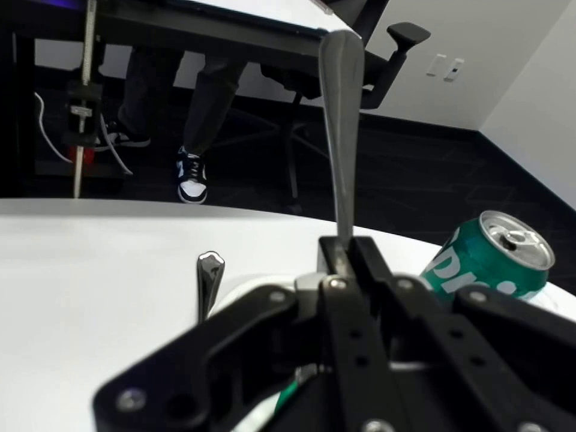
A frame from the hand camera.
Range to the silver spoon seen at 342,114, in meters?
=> 0.172 meters
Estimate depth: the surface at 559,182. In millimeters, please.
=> 2486 millimeters
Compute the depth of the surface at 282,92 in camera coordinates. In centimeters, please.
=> 219.8 centimeters
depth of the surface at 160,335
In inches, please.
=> 11.4 inches
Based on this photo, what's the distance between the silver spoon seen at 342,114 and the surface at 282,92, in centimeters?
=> 210.7 centimeters
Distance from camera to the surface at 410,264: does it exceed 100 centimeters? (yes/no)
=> no
